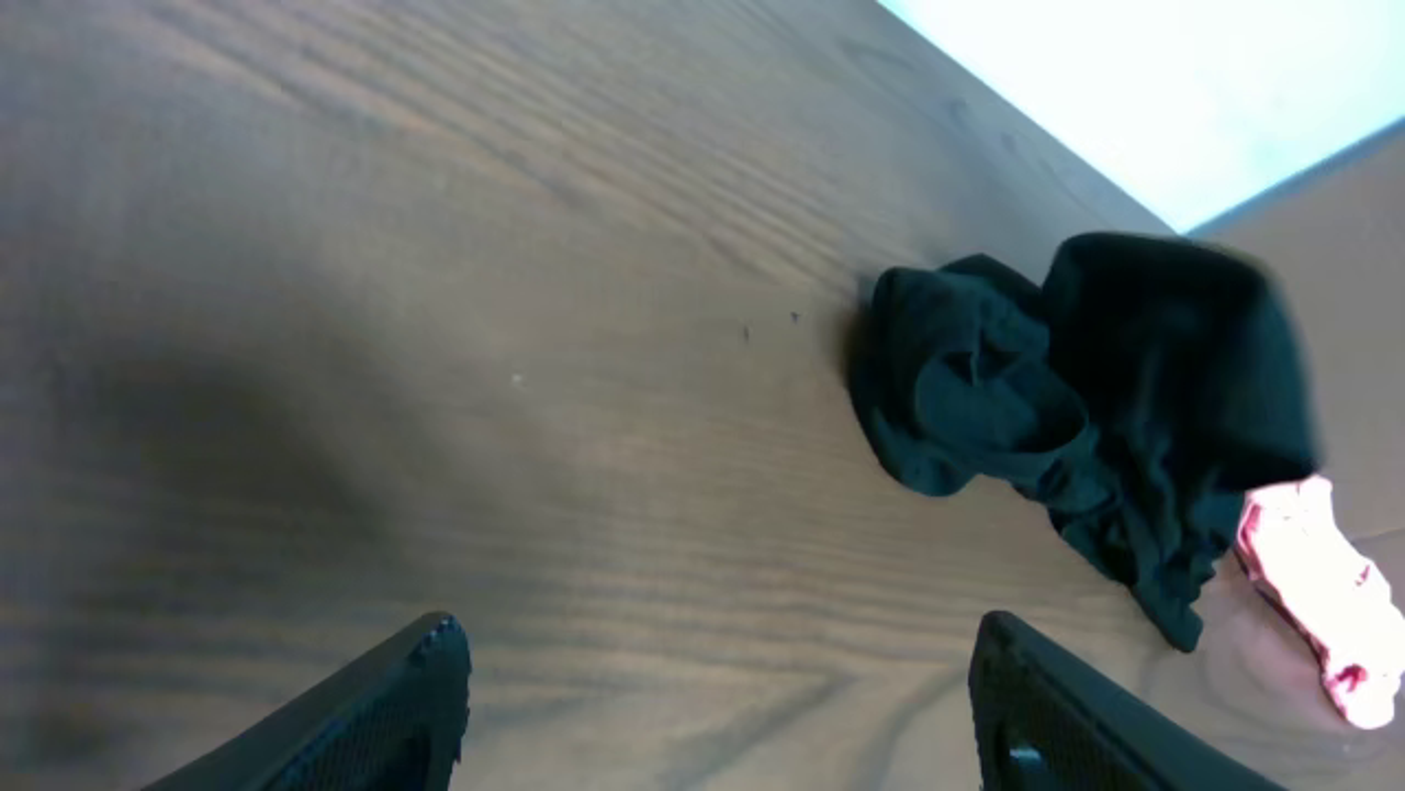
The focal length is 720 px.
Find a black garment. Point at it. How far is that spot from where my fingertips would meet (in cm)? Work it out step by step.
Where the fingertips would meet: at (700, 648), depth ≈ 9.5 cm
Black garment: at (1105, 387), depth ≈ 38.7 cm
Ahead = object depth − fingertip depth = 38.7 − 9.5 = 29.2 cm
Right of the fingertips ≈ 21.8 cm
Down from the fingertips ≈ -3.8 cm
Distance = √(ahead² + right² + down²) = √(29.2² + 21.8² + (-3.8)²) = 36.6 cm
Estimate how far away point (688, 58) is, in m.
0.382
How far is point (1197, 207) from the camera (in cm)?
92.6
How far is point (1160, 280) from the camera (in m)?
0.360
